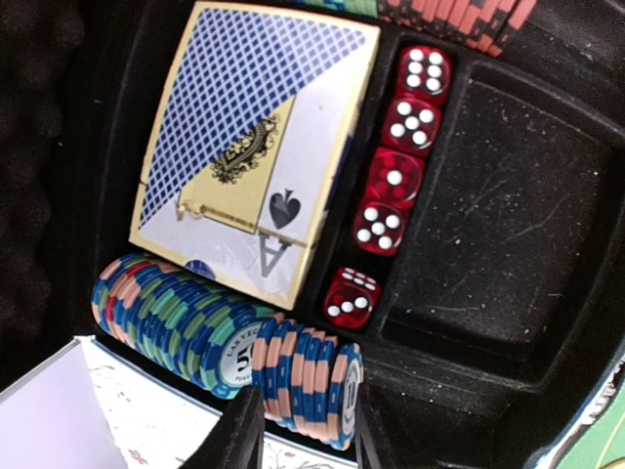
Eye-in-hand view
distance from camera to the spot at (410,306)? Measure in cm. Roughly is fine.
12
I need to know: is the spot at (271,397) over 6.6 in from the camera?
no
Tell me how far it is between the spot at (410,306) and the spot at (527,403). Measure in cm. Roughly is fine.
7
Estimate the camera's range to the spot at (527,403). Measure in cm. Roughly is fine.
10
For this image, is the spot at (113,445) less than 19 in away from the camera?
yes
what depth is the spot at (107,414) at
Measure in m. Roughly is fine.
0.19
